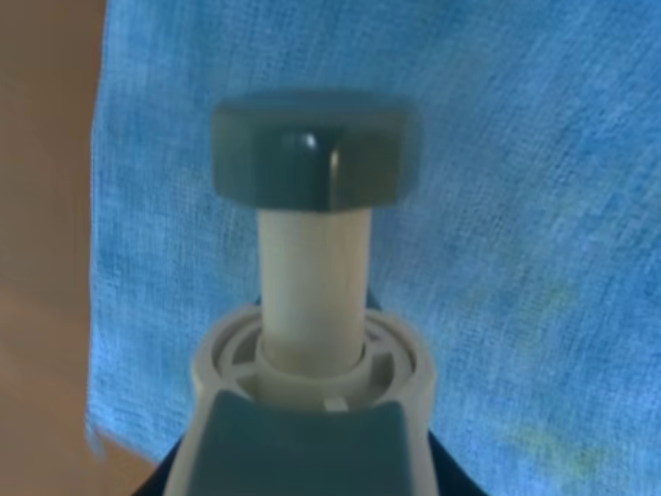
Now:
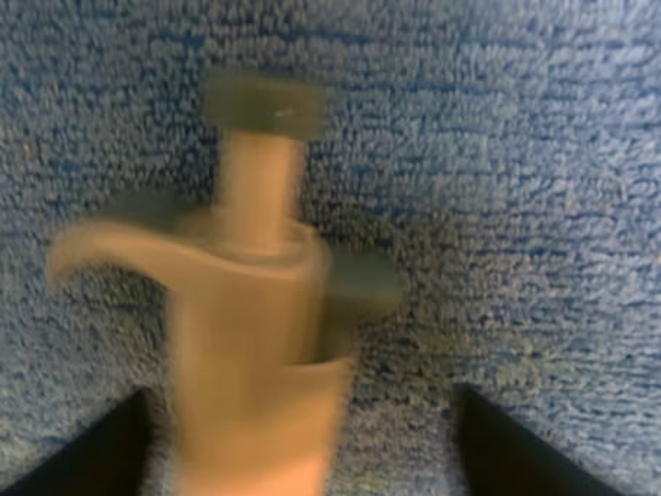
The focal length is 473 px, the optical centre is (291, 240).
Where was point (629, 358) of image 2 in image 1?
out of view
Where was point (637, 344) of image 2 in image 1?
out of view
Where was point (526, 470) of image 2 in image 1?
on the gripper
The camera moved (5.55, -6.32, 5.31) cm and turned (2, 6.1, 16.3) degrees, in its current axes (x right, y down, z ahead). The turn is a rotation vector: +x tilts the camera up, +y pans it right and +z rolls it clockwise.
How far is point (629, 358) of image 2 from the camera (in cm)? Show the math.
Same point in image 1: out of view, so can't triangulate
Estimated depth ≈ 9.3 cm
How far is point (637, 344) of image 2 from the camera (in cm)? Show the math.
Same point in image 1: out of view, so can't triangulate
Estimated depth ≈ 9.2 cm
